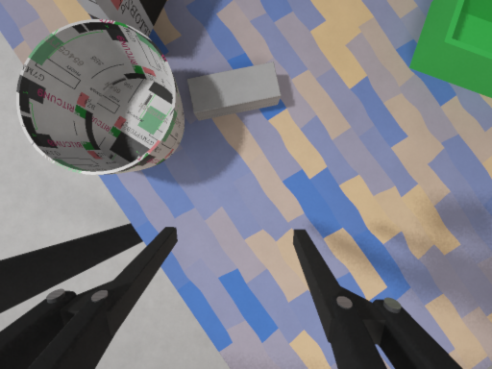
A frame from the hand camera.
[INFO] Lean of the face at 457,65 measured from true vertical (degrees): 0
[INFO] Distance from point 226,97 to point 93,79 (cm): 16
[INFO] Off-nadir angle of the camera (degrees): 2
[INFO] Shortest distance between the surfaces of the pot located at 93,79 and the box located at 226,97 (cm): 1
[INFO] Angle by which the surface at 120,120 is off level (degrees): 0
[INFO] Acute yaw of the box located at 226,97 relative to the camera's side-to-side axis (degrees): 12
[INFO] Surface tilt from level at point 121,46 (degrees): 81
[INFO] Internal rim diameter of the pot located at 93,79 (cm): 14
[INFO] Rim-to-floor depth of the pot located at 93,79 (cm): 7
